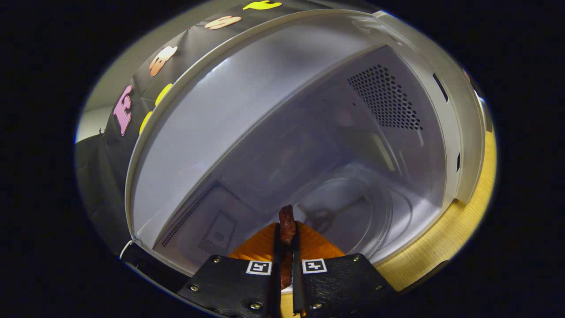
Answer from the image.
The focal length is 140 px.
(1) Estimate, in the real 3D scene, the distance from the point at (319, 255) to the point at (337, 179).
Solution: approximately 185 millimetres
(2) camera distance: the point at (319, 255) less than the point at (337, 179)? Reply YES or NO.
Solution: YES
(3) How much distance separates the camera from the point at (372, 185)?
Solution: approximately 181 millimetres
(4) I want to know how far the point at (299, 198) is from the camera.
Solution: approximately 276 millimetres
(5) What depth would a depth sensor at the camera report for the point at (214, 240)?
Solution: approximately 161 millimetres
(6) Are the camera and the point at (386, 171) separated by more than 340 millimetres? Reply YES or NO.
Solution: NO
